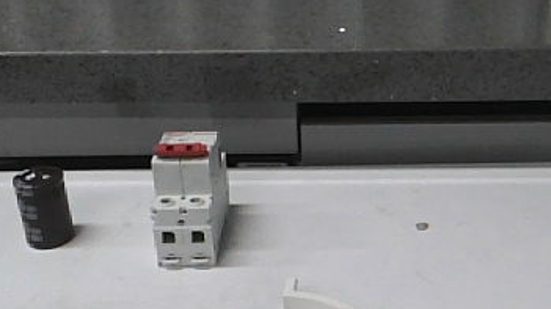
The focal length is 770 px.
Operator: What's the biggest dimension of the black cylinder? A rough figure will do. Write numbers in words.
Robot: Five centimetres.
